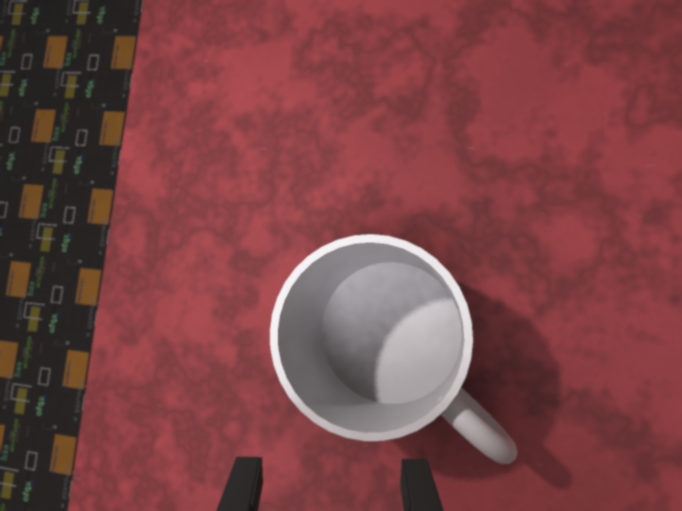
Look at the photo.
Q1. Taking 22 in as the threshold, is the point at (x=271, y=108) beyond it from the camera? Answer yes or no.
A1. No.

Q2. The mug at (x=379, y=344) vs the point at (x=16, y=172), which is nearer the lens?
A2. The mug at (x=379, y=344).

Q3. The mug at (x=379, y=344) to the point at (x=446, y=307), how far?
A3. 1.6 in.

